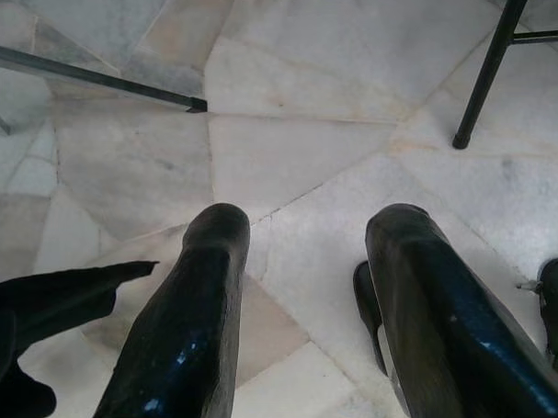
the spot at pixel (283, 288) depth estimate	62.4 centimetres
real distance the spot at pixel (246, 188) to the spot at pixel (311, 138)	14.1 centimetres
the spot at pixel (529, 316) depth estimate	57.5 centimetres
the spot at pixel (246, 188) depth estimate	64.6 centimetres
